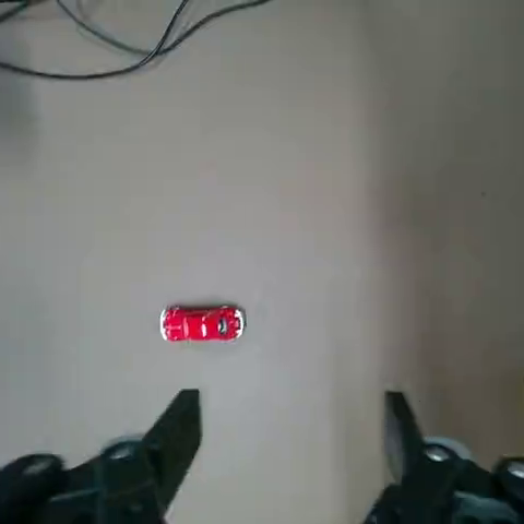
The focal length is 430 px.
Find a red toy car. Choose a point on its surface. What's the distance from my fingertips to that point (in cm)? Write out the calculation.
Where the fingertips would meet: at (293, 405), depth ≈ 15.6 cm
Red toy car: at (185, 324), depth ≈ 58.6 cm
Forward = object depth - fingertip depth = 58.6 - 15.6 = 43.0 cm
Right of the fingertips ≈ -17.4 cm
Down from the fingertips ≈ 2.8 cm
Straight-line distance = sqrt(forward^2 + right^2 + down^2) = sqrt(43.0^2 + (-17.4)^2 + 2.8^2) = 46.5 cm
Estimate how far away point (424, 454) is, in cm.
10.3
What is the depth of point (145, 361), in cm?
61.9
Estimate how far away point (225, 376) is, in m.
0.619
